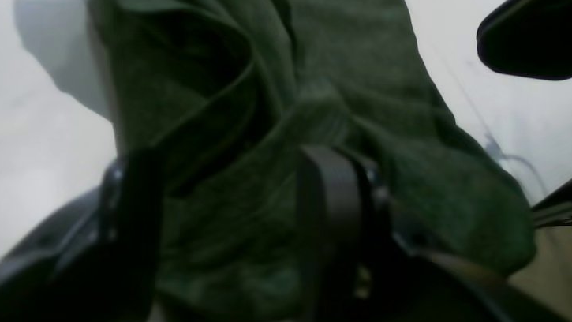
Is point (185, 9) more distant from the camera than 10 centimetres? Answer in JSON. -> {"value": true}
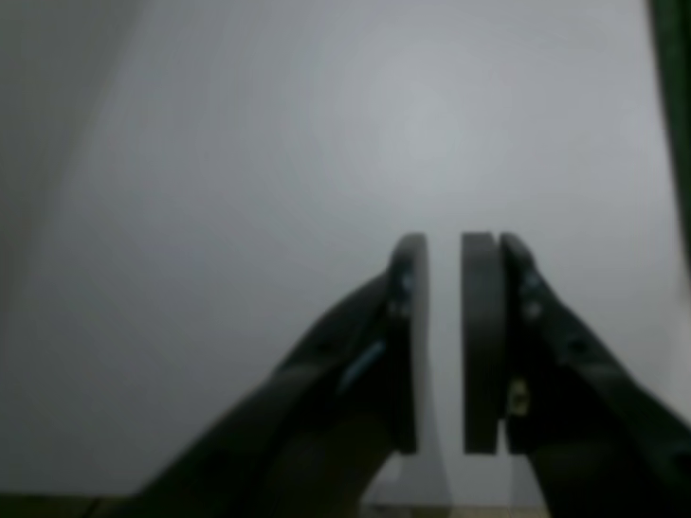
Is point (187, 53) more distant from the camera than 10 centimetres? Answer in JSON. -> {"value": true}
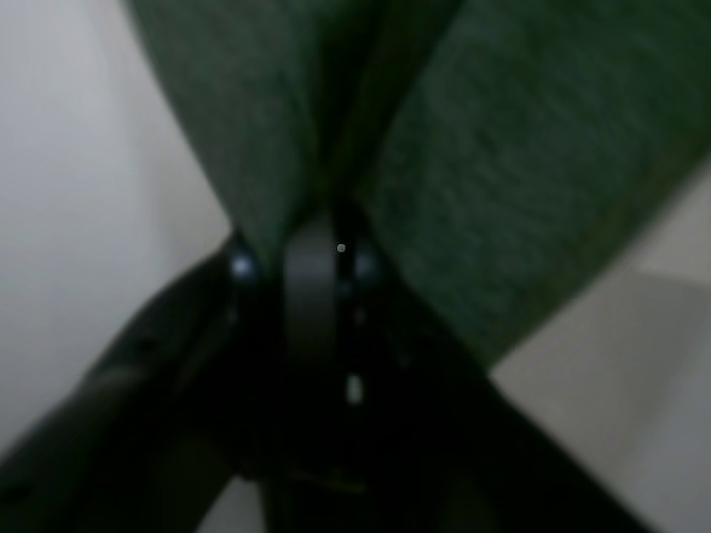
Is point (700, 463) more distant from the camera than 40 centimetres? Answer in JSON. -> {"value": false}
